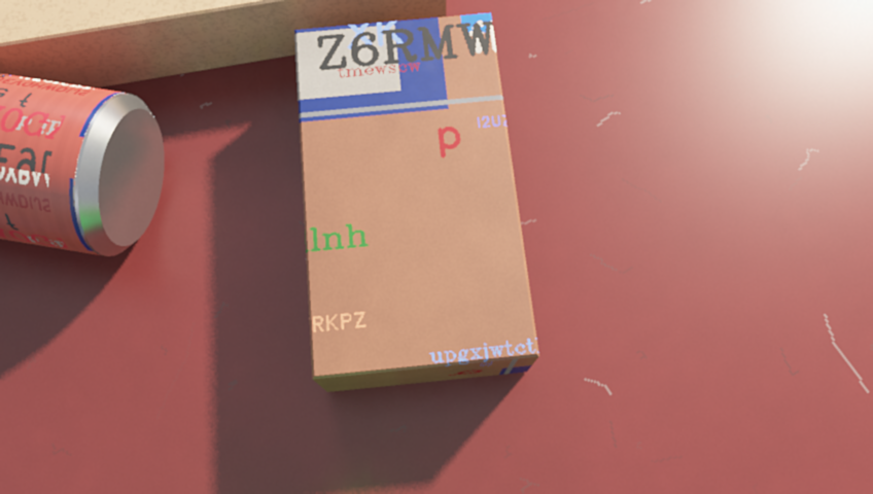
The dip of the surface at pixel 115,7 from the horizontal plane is 0°.
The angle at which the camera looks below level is 73°.
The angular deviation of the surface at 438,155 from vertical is 90°.
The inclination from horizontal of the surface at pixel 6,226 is 72°.
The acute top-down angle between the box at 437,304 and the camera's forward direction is 5°.
